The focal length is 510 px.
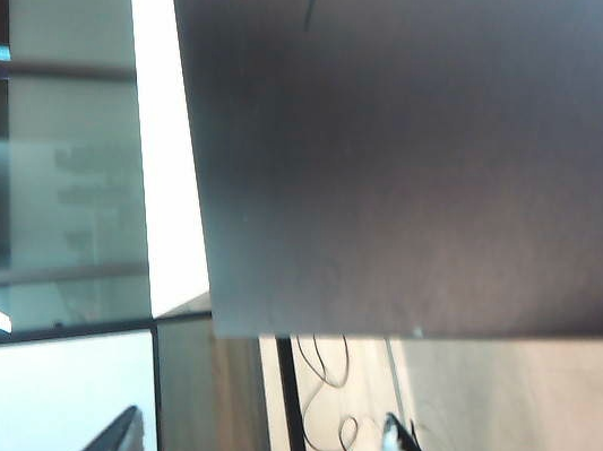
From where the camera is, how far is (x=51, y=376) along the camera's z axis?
3.736ft

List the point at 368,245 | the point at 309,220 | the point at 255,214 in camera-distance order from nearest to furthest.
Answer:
the point at 368,245
the point at 309,220
the point at 255,214

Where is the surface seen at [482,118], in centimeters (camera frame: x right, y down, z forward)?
(2.7, -1.6, 7.8)

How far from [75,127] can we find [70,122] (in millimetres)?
30

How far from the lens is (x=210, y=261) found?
272mm

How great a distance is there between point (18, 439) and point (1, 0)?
2.227 meters

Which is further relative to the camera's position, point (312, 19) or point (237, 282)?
point (237, 282)

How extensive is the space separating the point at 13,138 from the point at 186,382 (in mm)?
1409

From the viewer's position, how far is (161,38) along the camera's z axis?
1.918 feet

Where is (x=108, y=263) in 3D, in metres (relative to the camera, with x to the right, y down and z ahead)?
(-0.948, 0.188, 2.550)

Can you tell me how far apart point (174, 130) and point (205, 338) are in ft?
7.168

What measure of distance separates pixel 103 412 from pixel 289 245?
3.776 feet

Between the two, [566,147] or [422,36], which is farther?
[422,36]

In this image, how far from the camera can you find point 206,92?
0.848 feet

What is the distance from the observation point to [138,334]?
119.9 cm

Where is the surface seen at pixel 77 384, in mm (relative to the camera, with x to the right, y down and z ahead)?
(-490, 349, 1149)

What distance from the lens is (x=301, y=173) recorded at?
0.148 meters

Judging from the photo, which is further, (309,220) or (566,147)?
(309,220)

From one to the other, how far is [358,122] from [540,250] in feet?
0.183

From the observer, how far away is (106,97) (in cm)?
256.8

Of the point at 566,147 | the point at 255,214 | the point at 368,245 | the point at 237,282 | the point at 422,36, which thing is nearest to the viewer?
the point at 566,147

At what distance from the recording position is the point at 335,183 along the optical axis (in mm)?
127

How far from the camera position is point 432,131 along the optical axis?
0.293 ft
